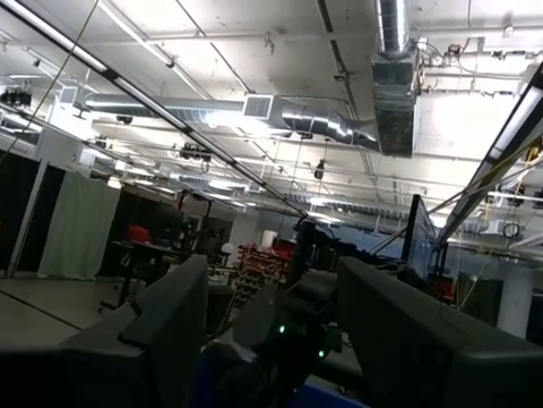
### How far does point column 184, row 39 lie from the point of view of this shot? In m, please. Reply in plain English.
The estimated depth of point column 184, row 39 from the camera is 3.44 meters.

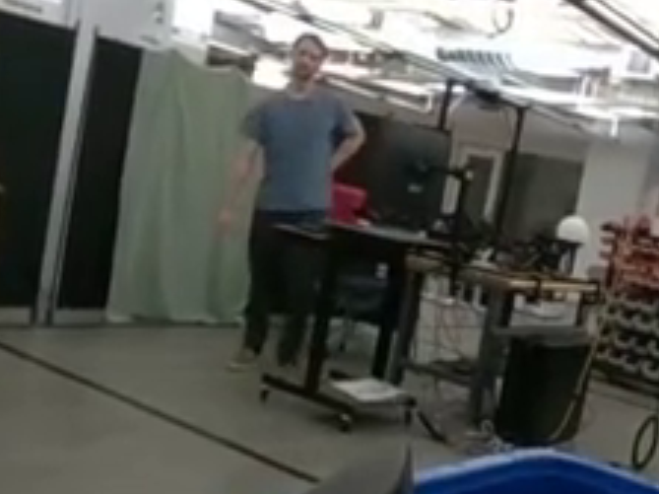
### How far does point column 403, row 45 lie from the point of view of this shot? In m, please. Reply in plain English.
The estimated depth of point column 403, row 45 from the camera is 6.19 meters.

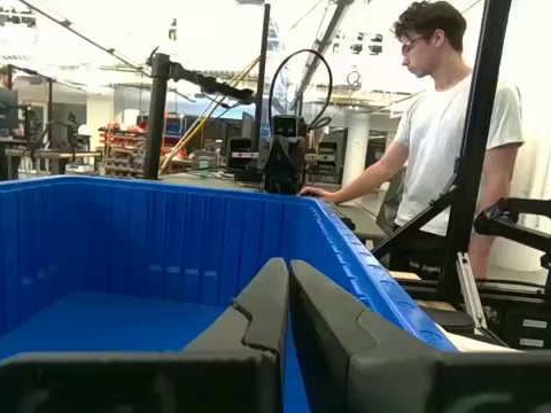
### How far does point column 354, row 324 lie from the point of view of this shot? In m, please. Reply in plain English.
The estimated depth of point column 354, row 324 from the camera is 0.07 meters.

